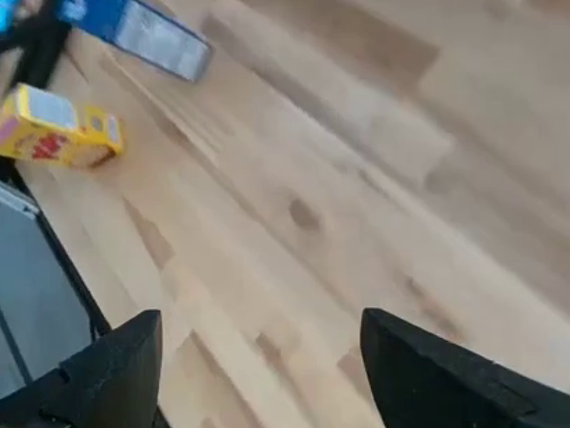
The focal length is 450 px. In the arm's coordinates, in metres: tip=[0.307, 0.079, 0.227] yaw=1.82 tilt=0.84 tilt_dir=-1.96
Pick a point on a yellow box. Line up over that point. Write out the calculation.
Yellow box: at (39, 130)
Spot straight below the gripper: (487, 307)
Gap right in the picture ≈ -0.362 m
Gap up in the picture ≈ 0.170 m
Picture right, in the arm's axes = (cos(yaw), sin(yaw)) = (cos(1.82), sin(1.82)) = (-0.247, 0.969)
Picture up, in the arm's axes = (-sin(yaw), cos(yaw)) = (-0.969, -0.247)
Move = gap right × picture right + gap up × picture up = -0.362 × (-0.247, 0.969) + 0.170 × (-0.969, -0.247) = (-0.075, -0.393) m
Goal = tip + move = (0.307, 0.079) + (-0.075, -0.393) = (0.232, -0.314) m
Distance to move = √((-0.075)² + (-0.393)²) = 0.400 m
Lined up already (within 0.02 m)? 0.400 ≥ 0.02, so no
